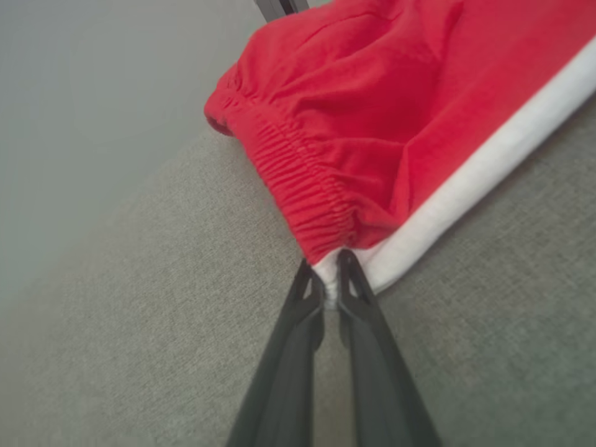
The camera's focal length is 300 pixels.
- Point column 542, row 213 is how far from the garment near column 385, row 112?
- From the garment near column 385, row 112 to point column 542, row 213 it is 7.5 cm.
- Point column 575, row 314 is how far from point column 49, row 429?
- From point column 49, row 429 to point column 575, row 314 it is 25.1 cm.
- Point column 176, row 85 is how far from point column 508, row 203?
- From point column 508, row 203 to point column 176, row 85 it is 48.8 cm.
- Point column 12, row 313 is how far from point column 131, row 298?
- From point column 131, row 298 to point column 12, row 313 it is 14.5 cm.
- Of point column 131, row 298 and point column 508, row 203, which sits deeper in the scene?
- From the camera's viewpoint, the farther of point column 131, row 298 and point column 508, row 203 is point column 131, row 298.
